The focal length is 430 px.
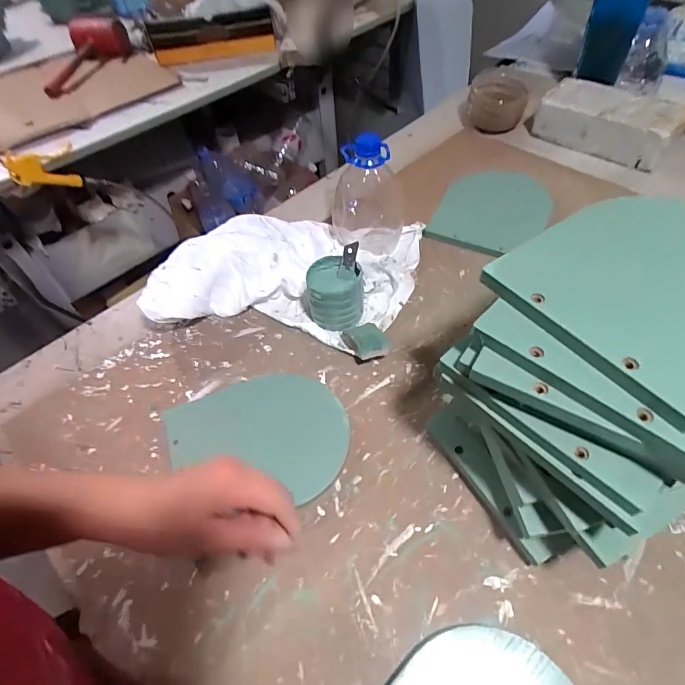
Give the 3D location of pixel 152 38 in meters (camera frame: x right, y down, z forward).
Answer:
(-0.570, -0.909, 1.299)

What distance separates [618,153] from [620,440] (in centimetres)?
59.2

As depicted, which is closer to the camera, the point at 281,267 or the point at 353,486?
the point at 353,486

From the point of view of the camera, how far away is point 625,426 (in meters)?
0.241

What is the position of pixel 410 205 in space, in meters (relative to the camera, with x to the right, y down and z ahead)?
(0.109, -0.221, 0.700)

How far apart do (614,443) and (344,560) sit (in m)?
0.233

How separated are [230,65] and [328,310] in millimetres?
1099

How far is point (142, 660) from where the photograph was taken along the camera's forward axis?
33.5 centimetres

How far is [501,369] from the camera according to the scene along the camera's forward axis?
27.1cm

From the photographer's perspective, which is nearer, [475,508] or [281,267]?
[475,508]

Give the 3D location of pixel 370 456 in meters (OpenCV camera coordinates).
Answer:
(0.027, 0.111, 0.423)

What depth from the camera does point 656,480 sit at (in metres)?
0.249

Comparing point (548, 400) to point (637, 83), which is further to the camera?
point (637, 83)

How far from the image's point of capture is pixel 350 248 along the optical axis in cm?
50.0

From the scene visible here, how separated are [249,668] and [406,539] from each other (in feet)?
0.505

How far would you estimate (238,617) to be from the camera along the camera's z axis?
1.141 feet

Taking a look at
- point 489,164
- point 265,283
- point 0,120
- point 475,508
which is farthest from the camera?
point 0,120

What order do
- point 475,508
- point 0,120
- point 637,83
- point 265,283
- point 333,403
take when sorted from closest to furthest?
point 475,508
point 333,403
point 265,283
point 637,83
point 0,120

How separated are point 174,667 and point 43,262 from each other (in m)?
1.392

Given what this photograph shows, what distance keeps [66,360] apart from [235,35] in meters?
1.164

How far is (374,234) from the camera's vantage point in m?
0.612

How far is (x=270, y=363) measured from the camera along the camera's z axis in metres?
0.504

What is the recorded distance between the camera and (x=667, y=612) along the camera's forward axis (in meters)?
0.335
